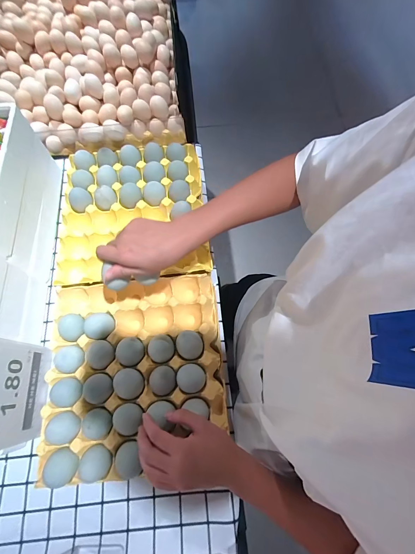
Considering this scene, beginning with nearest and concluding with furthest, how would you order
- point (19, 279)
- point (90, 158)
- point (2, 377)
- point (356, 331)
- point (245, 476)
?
1. point (356, 331)
2. point (245, 476)
3. point (2, 377)
4. point (19, 279)
5. point (90, 158)

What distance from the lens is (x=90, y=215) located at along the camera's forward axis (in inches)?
20.45

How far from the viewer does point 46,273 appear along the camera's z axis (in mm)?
563

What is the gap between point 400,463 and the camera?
0.157 metres

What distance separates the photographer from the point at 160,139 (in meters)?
0.694

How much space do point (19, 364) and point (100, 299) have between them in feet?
0.501

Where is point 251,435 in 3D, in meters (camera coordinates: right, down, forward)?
(0.064, 0.228, 0.386)

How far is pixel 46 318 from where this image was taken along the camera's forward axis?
53.8 cm

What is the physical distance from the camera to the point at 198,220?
36.2 cm

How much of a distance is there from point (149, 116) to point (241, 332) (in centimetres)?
58.5

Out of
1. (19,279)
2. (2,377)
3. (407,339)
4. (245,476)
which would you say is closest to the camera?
(407,339)

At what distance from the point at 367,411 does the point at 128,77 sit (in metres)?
0.893

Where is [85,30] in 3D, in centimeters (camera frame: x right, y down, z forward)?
(-32.9, -66.3, 72.1)

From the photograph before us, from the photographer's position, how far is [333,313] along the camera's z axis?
0.265 metres

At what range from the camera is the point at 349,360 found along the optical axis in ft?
0.733

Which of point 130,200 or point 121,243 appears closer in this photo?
point 121,243

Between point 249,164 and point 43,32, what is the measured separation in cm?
182.3

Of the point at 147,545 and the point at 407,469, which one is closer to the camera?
the point at 407,469

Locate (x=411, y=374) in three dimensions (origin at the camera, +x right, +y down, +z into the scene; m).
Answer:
(0.130, 0.062, 0.171)

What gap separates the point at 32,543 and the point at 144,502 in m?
0.175

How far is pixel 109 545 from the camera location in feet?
1.323

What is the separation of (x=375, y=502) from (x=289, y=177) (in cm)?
32.9

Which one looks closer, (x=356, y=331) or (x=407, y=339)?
(x=407, y=339)
